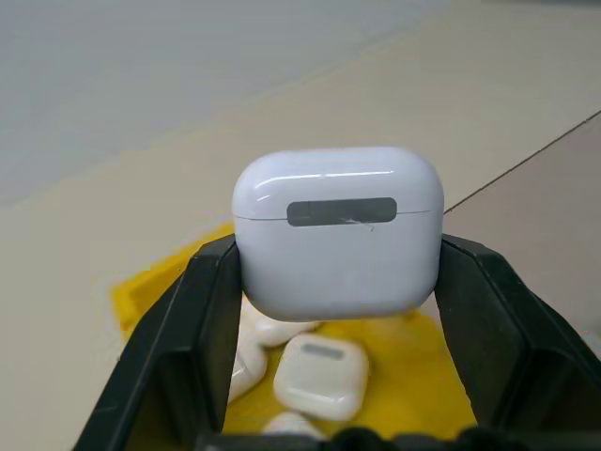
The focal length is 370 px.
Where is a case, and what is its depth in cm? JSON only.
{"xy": [338, 230], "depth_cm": 8.4}
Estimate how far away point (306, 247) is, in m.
0.085
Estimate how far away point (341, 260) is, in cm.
8.5
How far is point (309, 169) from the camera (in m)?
0.084
